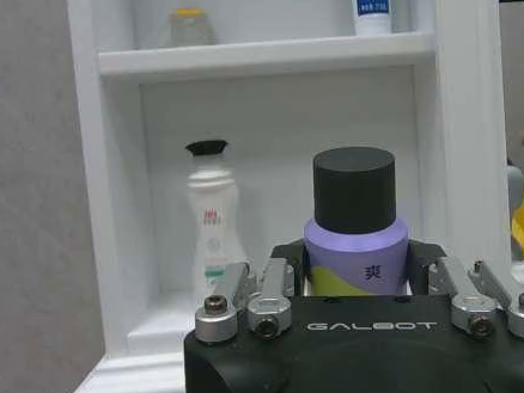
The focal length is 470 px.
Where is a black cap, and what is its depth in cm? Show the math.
Pixel: (214, 146)
Edge pixels: (186, 148), (224, 148)
Span in the image = 224 − 186 = 38 px
Physical span ≈ 3.1 cm
Distance from the camera = focal length × physical span ÷ span in the image = 470 × 3.1 ÷ 38 = 38.3 cm
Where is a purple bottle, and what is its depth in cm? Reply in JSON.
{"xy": [355, 237], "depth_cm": 18.7}
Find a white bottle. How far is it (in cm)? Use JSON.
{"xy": [214, 195], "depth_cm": 38.3}
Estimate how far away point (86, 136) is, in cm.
35.7
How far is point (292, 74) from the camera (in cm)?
45.6
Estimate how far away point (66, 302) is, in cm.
46.8
